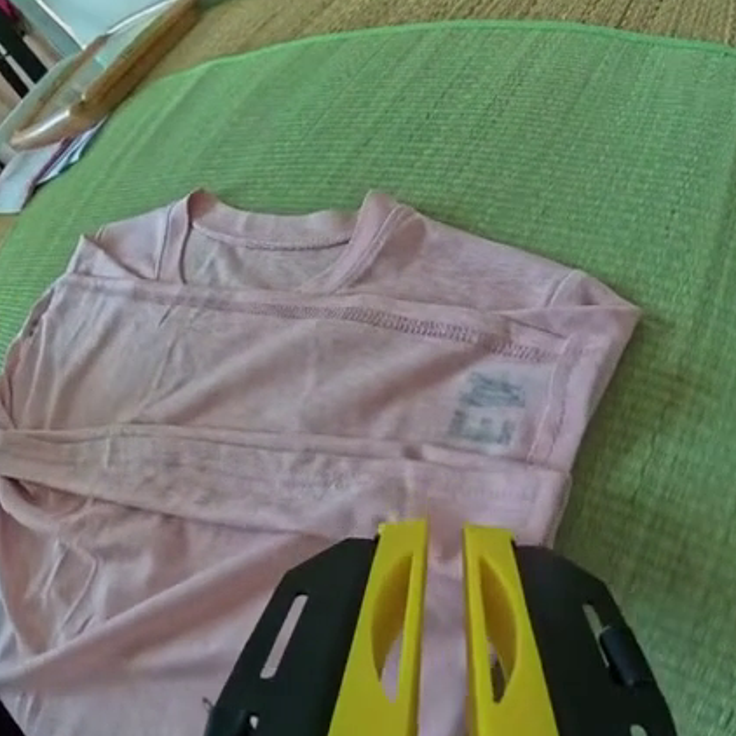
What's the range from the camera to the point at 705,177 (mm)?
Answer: 368 mm.
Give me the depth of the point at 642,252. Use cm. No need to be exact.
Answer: 36 cm.
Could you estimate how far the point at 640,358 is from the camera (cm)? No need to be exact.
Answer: 31 cm.
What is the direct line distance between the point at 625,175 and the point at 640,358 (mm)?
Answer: 197 mm.
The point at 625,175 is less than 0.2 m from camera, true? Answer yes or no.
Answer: No.
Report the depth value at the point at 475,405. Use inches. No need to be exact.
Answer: 13 in.
